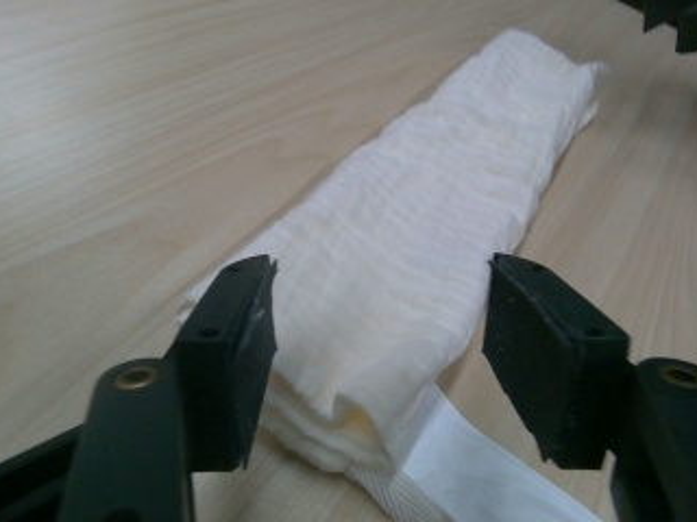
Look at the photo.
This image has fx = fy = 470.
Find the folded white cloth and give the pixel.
(419, 270)

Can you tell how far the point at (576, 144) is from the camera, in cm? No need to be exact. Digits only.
27

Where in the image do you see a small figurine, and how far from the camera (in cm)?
No small figurine visible

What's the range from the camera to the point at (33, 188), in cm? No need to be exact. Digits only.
16

